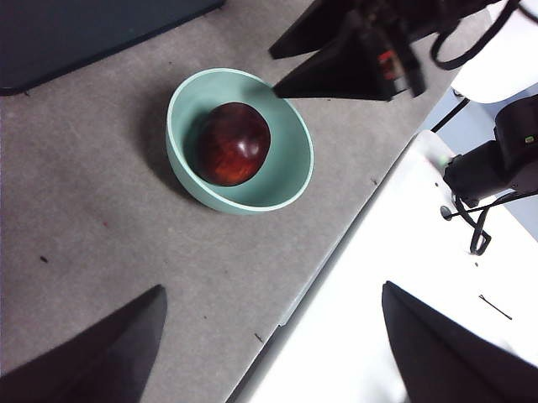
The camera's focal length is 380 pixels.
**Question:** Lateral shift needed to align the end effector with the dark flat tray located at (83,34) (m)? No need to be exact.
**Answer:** Approximately 0.16 meters to the left.

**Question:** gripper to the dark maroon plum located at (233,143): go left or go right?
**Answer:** The answer is left.

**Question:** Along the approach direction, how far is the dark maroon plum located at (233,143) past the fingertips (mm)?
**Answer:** About 173 millimeters, forward only.

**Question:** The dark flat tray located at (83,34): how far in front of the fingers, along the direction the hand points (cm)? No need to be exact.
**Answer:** 23 centimeters along the approach axis.

